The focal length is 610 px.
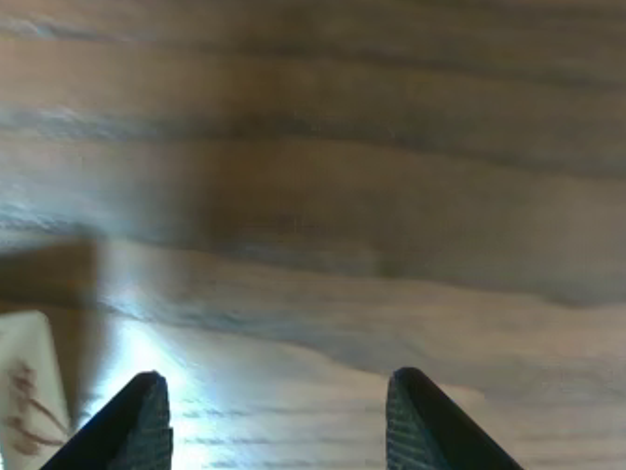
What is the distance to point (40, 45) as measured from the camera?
0.100m

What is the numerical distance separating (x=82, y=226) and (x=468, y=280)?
74 mm

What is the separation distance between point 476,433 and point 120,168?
0.072 meters

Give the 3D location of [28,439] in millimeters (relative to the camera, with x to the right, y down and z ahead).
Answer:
(-48, 34, 101)

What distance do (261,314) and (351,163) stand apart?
0.110 feet

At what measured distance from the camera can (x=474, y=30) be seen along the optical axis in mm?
110

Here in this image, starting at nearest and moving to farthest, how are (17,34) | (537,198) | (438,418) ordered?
1. (438,418)
2. (17,34)
3. (537,198)

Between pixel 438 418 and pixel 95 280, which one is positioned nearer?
pixel 438 418

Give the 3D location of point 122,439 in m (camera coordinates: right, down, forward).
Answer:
(-0.024, 0.025, 0.074)

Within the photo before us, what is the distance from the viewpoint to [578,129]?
0.117 meters

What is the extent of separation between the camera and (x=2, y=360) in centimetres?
9.7

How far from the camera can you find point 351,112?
11.0 centimetres

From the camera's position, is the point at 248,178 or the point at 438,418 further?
the point at 248,178

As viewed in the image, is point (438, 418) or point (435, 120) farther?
point (435, 120)

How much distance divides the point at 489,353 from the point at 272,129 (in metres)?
0.062

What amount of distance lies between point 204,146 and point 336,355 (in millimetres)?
48

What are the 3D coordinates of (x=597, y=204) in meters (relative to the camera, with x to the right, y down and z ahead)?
(0.055, -0.006, 0.121)

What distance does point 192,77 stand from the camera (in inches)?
4.12

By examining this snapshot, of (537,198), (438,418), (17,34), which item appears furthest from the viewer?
(537,198)

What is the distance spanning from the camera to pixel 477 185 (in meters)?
0.117

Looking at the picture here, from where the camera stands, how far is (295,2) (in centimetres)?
10.4

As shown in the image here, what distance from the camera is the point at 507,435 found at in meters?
0.131
